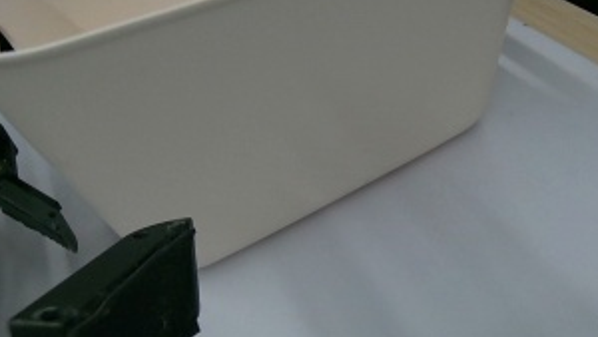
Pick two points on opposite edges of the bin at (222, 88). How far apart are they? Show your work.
True size ~ 24.4 cm
Edges: (4, 113), (481, 113)
Size in the image = 481 - 4 = 477 px
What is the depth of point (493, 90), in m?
0.331
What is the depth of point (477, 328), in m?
0.219
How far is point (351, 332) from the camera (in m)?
0.223
